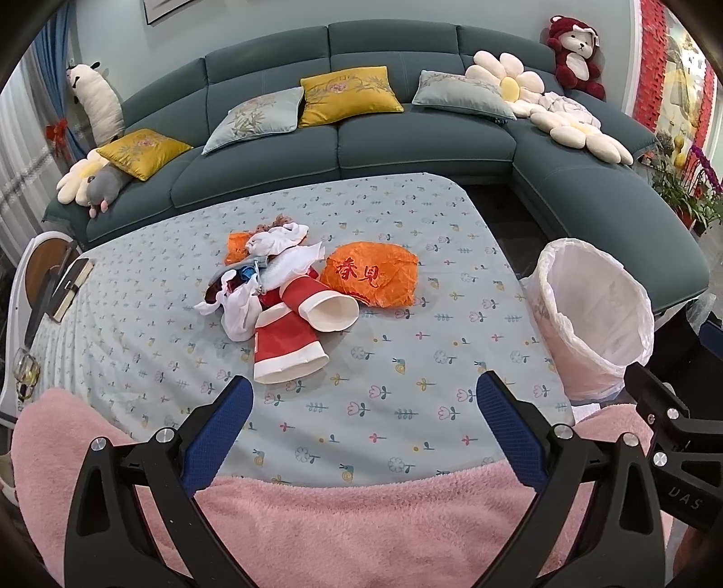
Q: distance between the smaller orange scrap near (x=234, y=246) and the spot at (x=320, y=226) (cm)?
A string stretched from the smaller orange scrap near (x=234, y=246) to the spot at (x=320, y=226) would measure 15.8 cm.

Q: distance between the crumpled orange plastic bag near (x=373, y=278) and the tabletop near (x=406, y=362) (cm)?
A string stretched from the crumpled orange plastic bag near (x=373, y=278) to the tabletop near (x=406, y=362) would measure 12.3 cm.

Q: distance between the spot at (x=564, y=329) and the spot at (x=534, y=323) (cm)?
A string stretched from the spot at (x=564, y=329) to the spot at (x=534, y=323) would measure 4.9 cm.

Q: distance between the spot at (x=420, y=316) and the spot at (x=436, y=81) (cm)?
A string stretched from the spot at (x=420, y=316) to the spot at (x=436, y=81) would measure 115.6 cm.

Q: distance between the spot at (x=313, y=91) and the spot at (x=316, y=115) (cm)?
A string stretched from the spot at (x=313, y=91) to the spot at (x=316, y=115) would measure 20.3 cm.

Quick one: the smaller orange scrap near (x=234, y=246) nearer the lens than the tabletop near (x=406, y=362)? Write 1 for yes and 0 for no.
0

